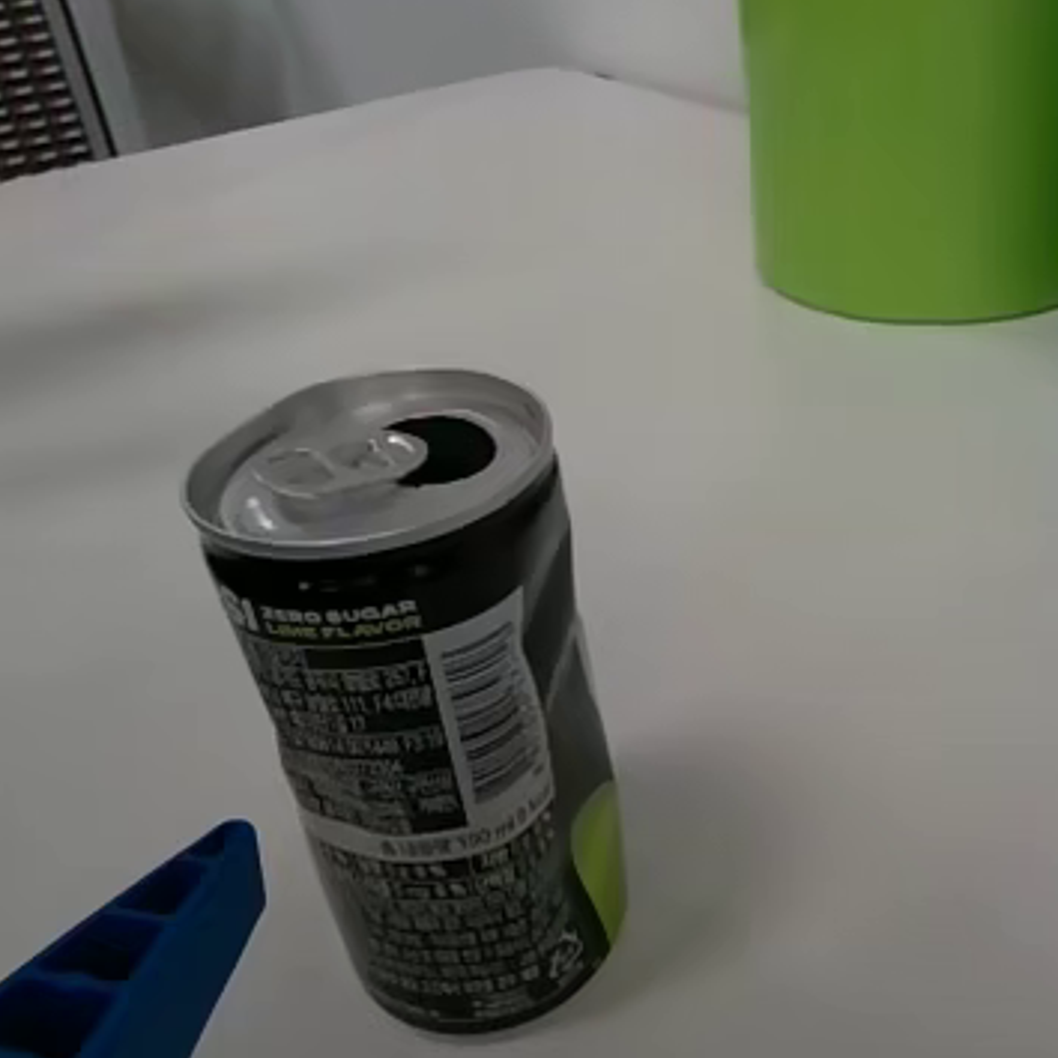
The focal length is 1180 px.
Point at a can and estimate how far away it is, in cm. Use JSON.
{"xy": [404, 605], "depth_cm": 15.4}
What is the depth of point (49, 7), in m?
2.659
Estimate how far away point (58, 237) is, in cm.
63.3
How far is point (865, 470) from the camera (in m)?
0.355
